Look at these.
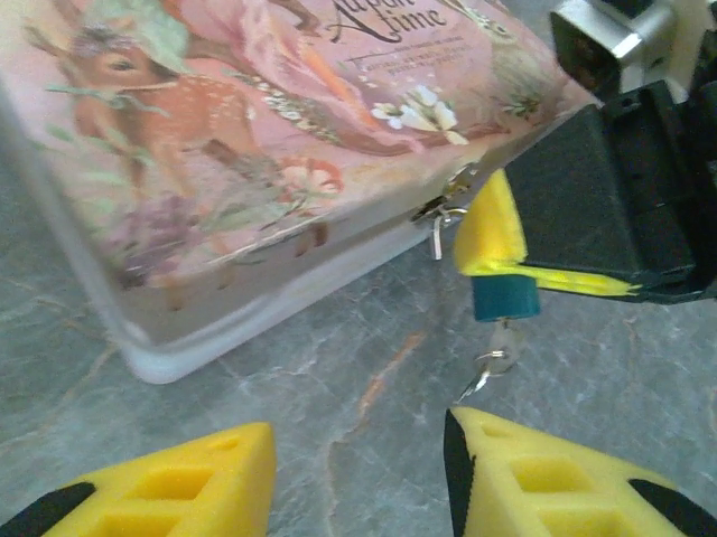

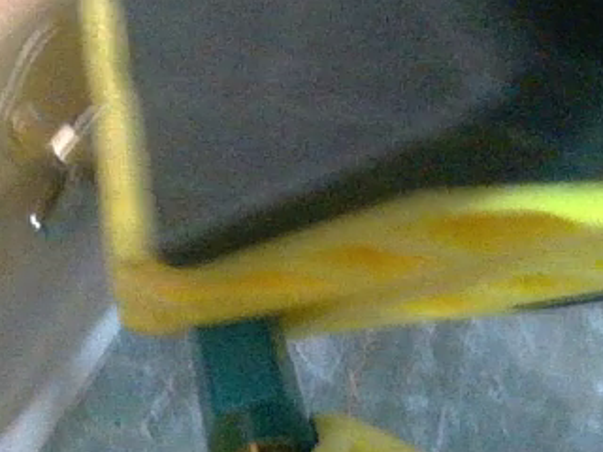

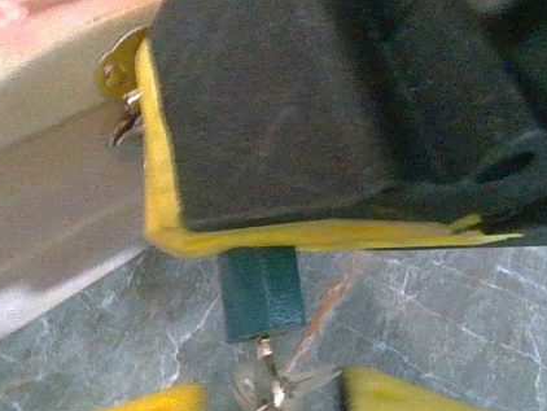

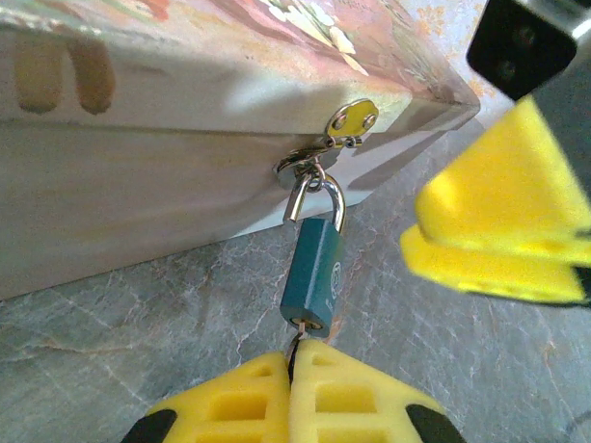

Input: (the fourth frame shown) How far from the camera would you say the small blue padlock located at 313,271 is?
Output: 9.1 cm
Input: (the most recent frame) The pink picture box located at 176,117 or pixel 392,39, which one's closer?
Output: The pink picture box located at 176,117
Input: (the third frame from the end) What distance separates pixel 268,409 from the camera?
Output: 7.4 cm
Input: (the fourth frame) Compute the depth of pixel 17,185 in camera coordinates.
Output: 6.2 cm
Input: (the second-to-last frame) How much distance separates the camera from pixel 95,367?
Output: 13.8 cm
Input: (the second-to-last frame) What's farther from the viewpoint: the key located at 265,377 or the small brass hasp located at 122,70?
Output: The key
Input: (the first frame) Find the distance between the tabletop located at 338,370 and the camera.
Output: 19.3 cm
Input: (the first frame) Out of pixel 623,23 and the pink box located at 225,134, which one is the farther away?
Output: Pixel 623,23
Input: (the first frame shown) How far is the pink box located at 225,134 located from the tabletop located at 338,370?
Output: 11.2 cm
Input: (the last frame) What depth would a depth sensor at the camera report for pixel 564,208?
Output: 8.2 cm
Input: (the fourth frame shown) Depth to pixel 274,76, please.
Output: 7.1 cm
